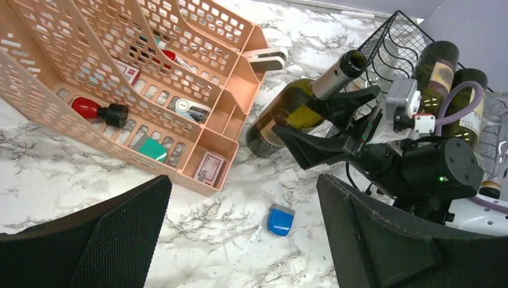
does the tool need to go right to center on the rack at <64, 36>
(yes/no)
no
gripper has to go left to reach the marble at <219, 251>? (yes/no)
yes
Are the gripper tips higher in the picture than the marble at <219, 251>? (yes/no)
Yes.
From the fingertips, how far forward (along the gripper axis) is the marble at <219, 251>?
2.7 in ahead.
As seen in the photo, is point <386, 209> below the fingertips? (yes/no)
Yes.
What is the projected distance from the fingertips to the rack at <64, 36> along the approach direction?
I'd say 9.2 in.
